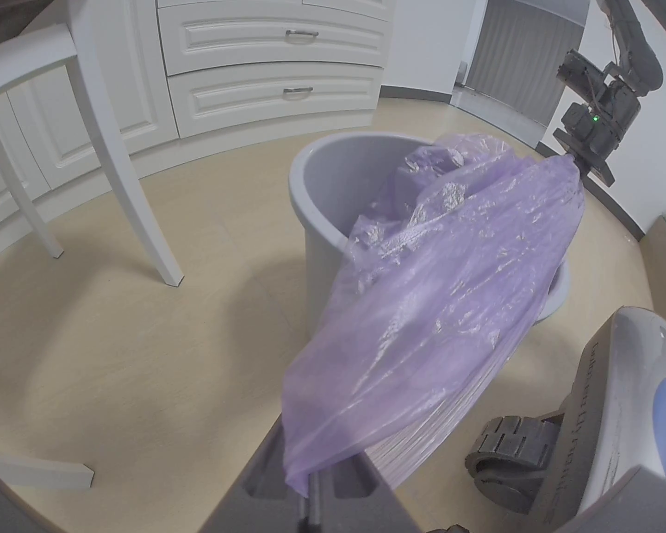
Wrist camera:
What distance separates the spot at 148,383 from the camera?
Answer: 244 mm
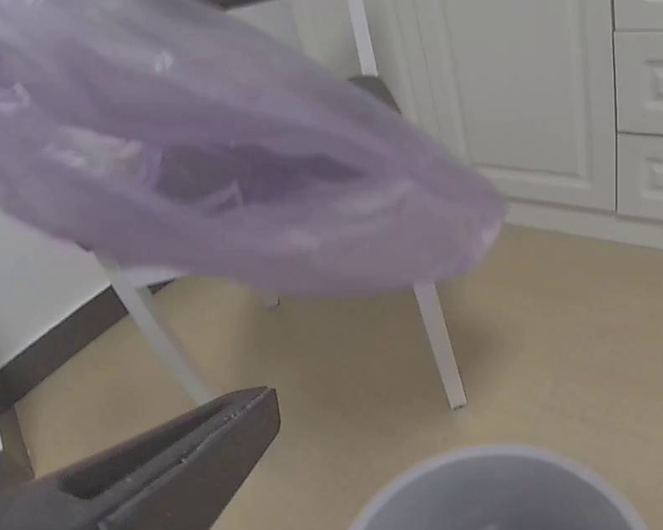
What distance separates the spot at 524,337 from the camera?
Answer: 696 mm
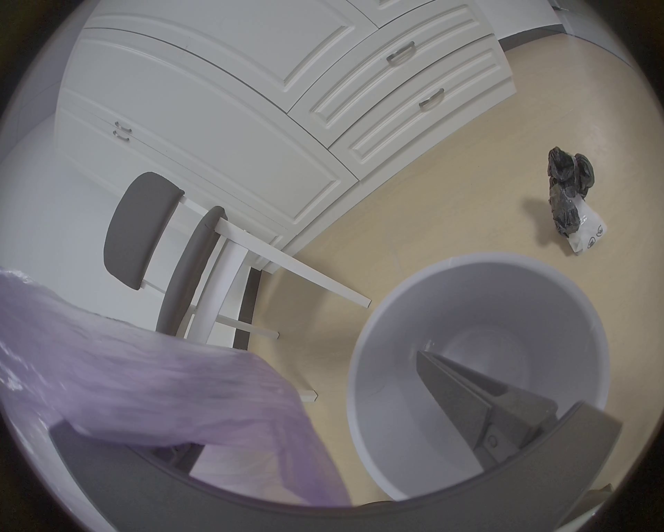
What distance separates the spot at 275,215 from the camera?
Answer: 779 mm
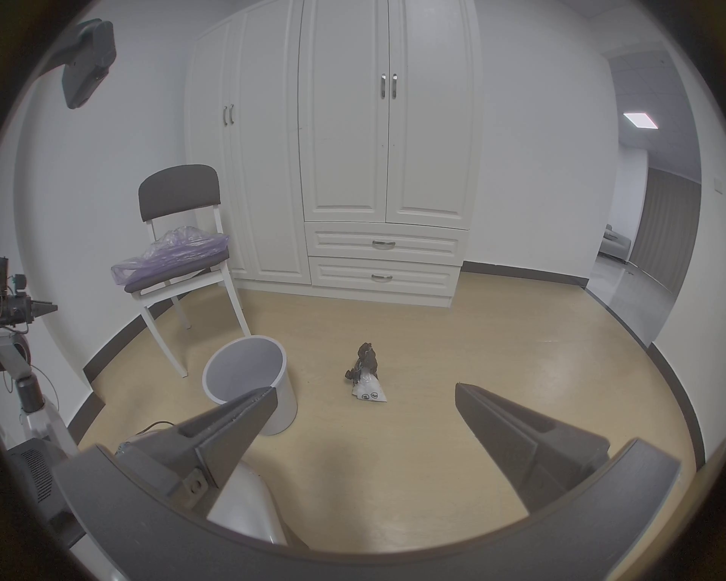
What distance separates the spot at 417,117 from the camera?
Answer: 619 mm
